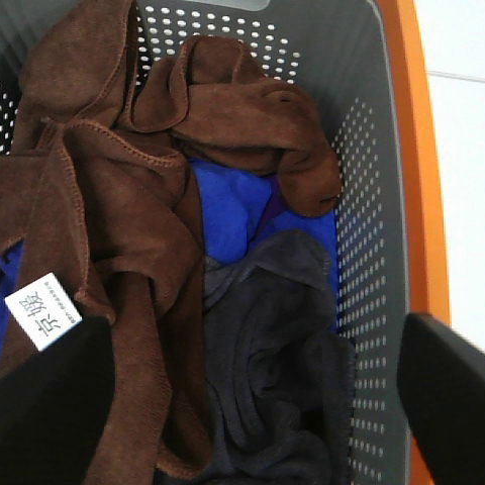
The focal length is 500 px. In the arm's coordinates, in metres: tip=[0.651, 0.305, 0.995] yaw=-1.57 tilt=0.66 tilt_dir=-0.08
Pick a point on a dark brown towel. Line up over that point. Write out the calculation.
Dark brown towel: pixel (116, 182)
Going straight down, the gripper lands at: (228, 364)
Error right in the image ≈ -0.068 m
Error up in the image ≈ 0.098 m
Image right, in the arm's axes = (cos(yaw), sin(yaw)) = (cos(-1.57), sin(-1.57)) = (0.001, -1.000)
Image up, in the arm's axes = (-sin(yaw), cos(yaw)) = (1.000, 0.001)
Move = error right · image right + error up · image up = -0.068 · (0.001, -1.000) + 0.098 · (1.000, 0.001) = (0.098, 0.068) m
Goal = tip + move = (0.651, 0.305) + (0.098, 0.068) = (0.749, 0.373) m
Distance to move = √(0.098² + 0.068²) = 0.119 m
Lined up to begin with (within 0.02 m)? 0.119 ≥ 0.02, so no
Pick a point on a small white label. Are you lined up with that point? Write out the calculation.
Small white label: pixel (43, 311)
Going straight down, the gripper lands at: (228, 364)
Error right in the image ≈ -0.094 m
Error up in the image ≈ 0.023 m
Image right, in the arm's axes = (cos(yaw), sin(yaw)) = (cos(-1.57), sin(-1.57)) = (0.001, -1.000)
Image up, in the arm's axes = (-sin(yaw), cos(yaw)) = (1.000, 0.001)
Move = error right · image right + error up · image up = -0.094 · (0.001, -1.000) + 0.023 · (1.000, 0.001) = (0.023, 0.094) m
Goal = tip + move = (0.651, 0.305) + (0.023, 0.094) = (0.674, 0.399) m
Distance to move = √(0.023² + 0.094²) = 0.097 m
Lined up (within 0.02 m)? 0.097 ≥ 0.02, so no
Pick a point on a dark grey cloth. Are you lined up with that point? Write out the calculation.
Dark grey cloth: pixel (273, 373)
Going straight down, the gripper lands at: (228, 364)
Error right in the image ≈ 0.026 m
Error up in the image ≈ -0.005 m
Image right, in the arm's axes = (cos(yaw), sin(yaw)) = (cos(-1.57), sin(-1.57)) = (0.001, -1.000)
Image up, in the arm's axes = (-sin(yaw), cos(yaw)) = (1.000, 0.001)
Move = error right · image right + error up · image up = 0.026 · (0.001, -1.000) + (-0.005) · (1.000, 0.001) = (-0.005, -0.026) m
Goal = tip + move = (0.651, 0.305) + (-0.005, -0.026) = (0.646, 0.279) m
Distance to move = √((-0.005)² + (-0.026)²) = 0.026 m
Lined up (within 0.02 m)? 0.026 ≥ 0.02, so no
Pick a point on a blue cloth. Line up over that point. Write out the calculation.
Blue cloth: pixel (226, 207)
Going straight down, the gripper lands at: (228, 364)
Error right in the image ≈ -0.003 m
Error up in the image ≈ 0.102 m
Image right, in the arm's axes = (cos(yaw), sin(yaw)) = (cos(-1.57), sin(-1.57)) = (0.001, -1.000)
Image up, in the arm's axes = (-sin(yaw), cos(yaw)) = (1.000, 0.001)
Move = error right · image right + error up · image up = -0.003 · (0.001, -1.000) + 0.102 · (1.000, 0.001) = (0.102, 0.003) m
Goal = tip + move = (0.651, 0.305) + (0.102, 0.003) = (0.753, 0.308) m
Distance to move = √(0.102² + 0.003²) = 0.102 m
Lined up to begin with (within 0.02 m)? 0.102 ≥ 0.02, so no
